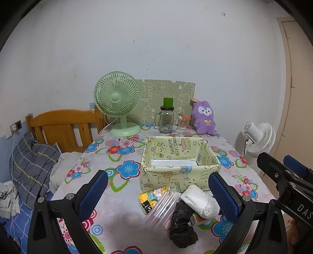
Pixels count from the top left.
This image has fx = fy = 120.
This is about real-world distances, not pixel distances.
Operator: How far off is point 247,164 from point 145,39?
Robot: 85.9cm
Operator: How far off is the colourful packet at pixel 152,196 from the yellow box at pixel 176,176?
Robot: 7.5cm
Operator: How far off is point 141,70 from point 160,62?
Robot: 12.4cm
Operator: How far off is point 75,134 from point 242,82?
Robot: 134.6cm
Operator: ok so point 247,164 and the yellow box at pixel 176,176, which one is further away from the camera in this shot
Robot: Point 247,164
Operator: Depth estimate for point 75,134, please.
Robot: 78.0cm
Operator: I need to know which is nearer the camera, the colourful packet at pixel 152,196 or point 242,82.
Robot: The colourful packet at pixel 152,196
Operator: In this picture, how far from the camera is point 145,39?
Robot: 54.7cm
